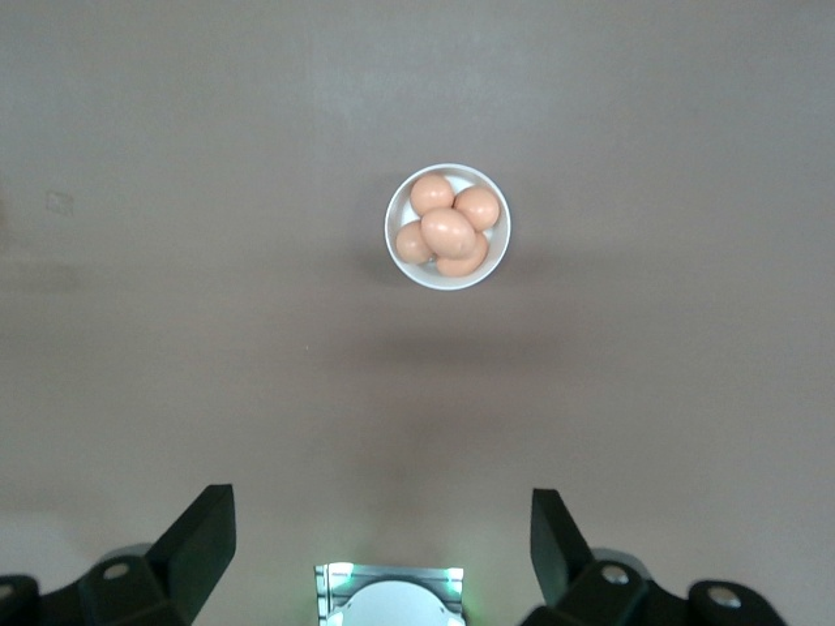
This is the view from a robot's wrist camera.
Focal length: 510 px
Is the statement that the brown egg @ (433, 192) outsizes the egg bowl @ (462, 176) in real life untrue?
yes

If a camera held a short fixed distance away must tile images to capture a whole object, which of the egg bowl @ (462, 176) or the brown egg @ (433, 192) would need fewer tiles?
the brown egg

